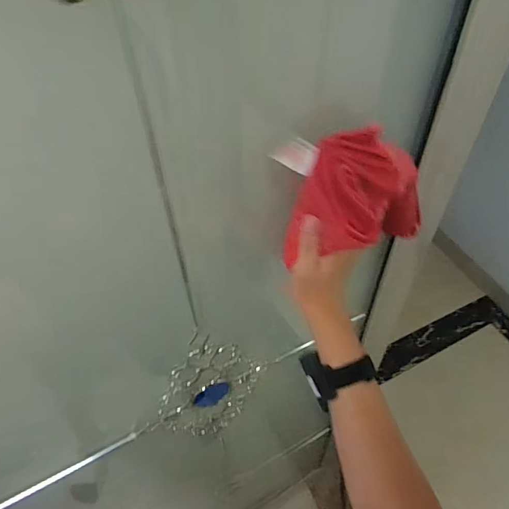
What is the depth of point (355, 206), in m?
0.346
